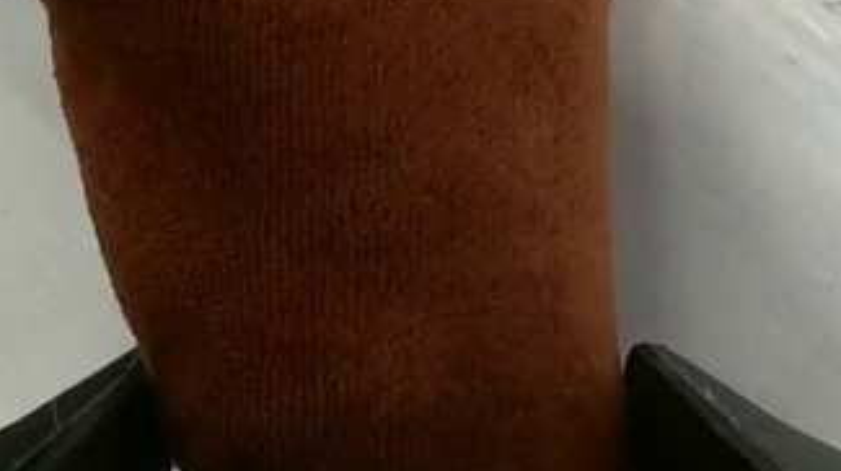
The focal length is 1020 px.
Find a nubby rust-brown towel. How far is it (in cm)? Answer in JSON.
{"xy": [340, 115], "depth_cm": 11.8}
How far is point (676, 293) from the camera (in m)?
0.16
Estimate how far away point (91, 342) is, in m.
0.20
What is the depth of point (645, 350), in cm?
14.6
